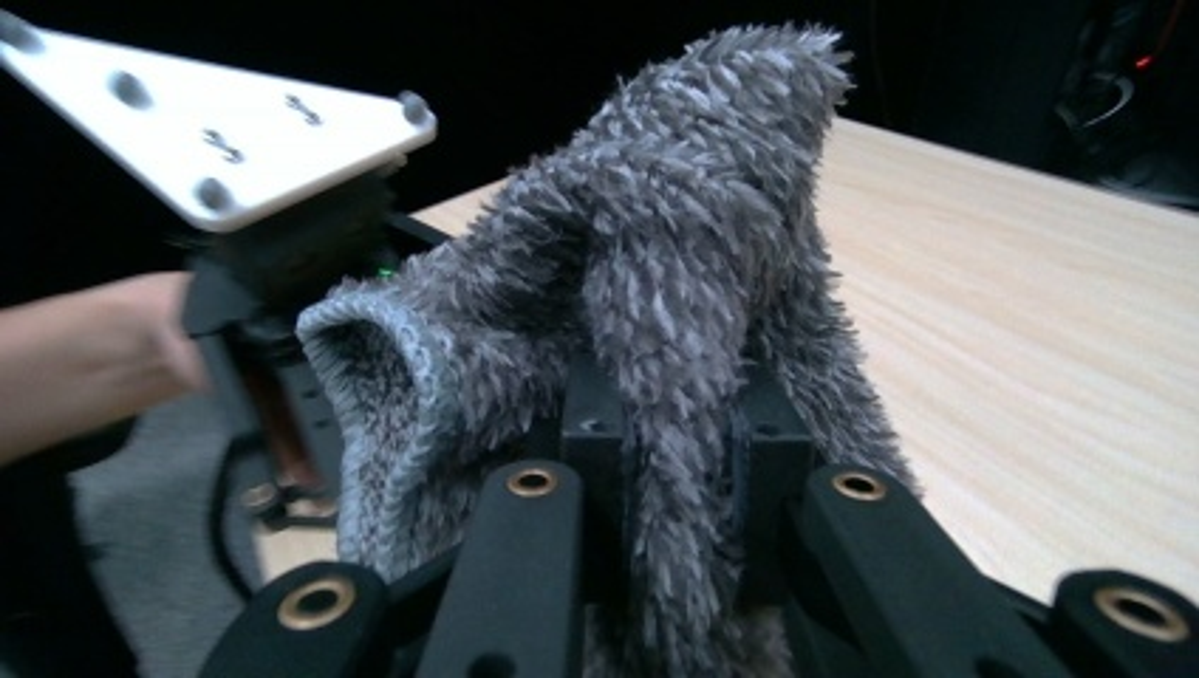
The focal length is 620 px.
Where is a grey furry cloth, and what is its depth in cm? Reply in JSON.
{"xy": [643, 255], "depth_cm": 8.3}
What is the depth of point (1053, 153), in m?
1.463
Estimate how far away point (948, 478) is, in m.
0.281
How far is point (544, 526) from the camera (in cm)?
6.3
